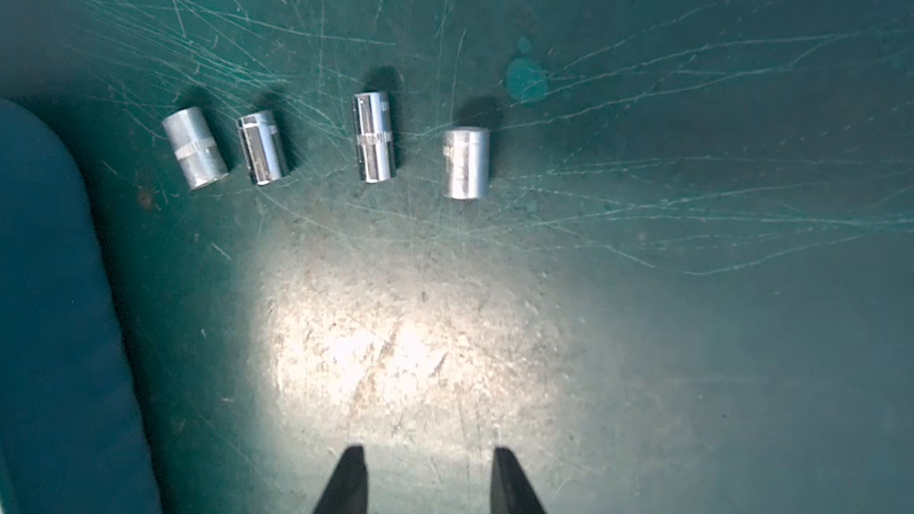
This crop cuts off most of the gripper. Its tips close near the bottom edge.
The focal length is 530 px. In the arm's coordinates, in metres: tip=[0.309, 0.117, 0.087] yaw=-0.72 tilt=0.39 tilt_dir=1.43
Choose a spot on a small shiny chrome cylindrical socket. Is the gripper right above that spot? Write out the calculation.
Small shiny chrome cylindrical socket: pixel (189, 135)
Spot straight below the gripper: (468, 333)
Offset right in the picture ≈ -0.090 m
Offset up in the picture ≈ 0.058 m
Picture right, in the arm's axes = (cos(yaw), sin(yaw)) = (cos(-0.72), sin(-0.72)) = (0.752, -0.659)
Picture up, in the arm's axes = (-sin(yaw), cos(yaw)) = (0.659, 0.752)
Move = offset right × picture right + offset up × picture up = -0.090 × (0.752, -0.659) + 0.058 × (0.659, 0.752) = (-0.029, 0.103) m
Goal = tip + move = (0.309, 0.117) + (-0.029, 0.103) = (0.280, 0.220) m
Length of the move = √((-0.029)² + 0.103²) = 0.107 m
Lined up (within 0.02 m)? 0.107 ≥ 0.02, so no
